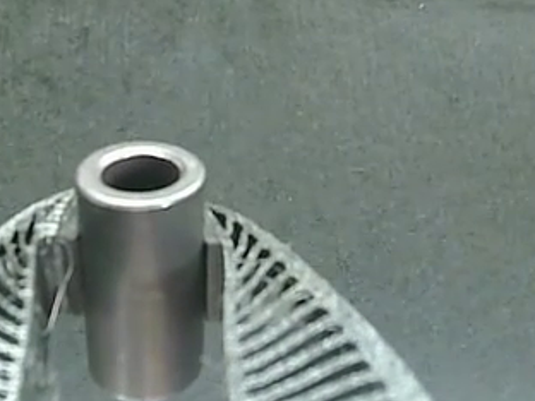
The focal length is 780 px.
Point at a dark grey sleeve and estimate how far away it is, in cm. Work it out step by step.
Location: (139, 287)
Opposite edges: (74, 271), (208, 271)
Apparent size = 208 − 74 = 134 px
Physical size ≈ 2.1 cm
Depth = focal length × physical size / apparent size = 780 × 2.1 / 134 = 12.2 cm
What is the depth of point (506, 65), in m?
0.316
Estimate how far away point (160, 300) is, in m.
0.118
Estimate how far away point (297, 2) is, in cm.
30.9
